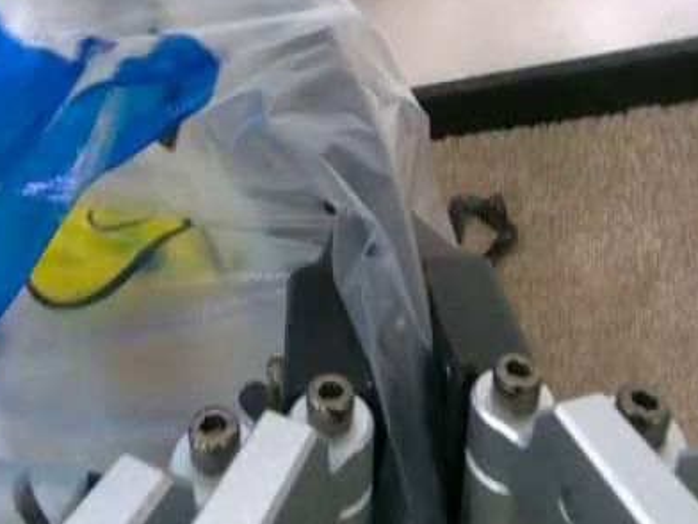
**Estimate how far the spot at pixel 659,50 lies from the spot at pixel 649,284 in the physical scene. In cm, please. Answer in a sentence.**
The straight-line distance between the spot at pixel 649,284 and the spot at pixel 659,50 is 14.4 cm.

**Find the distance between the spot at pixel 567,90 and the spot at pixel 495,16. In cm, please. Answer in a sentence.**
In the real scene, the spot at pixel 567,90 and the spot at pixel 495,16 are separated by 8.4 cm, point to point.

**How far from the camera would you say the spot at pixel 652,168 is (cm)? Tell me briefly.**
The depth of the spot at pixel 652,168 is 48.5 cm.

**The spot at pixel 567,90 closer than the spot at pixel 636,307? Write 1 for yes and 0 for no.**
0

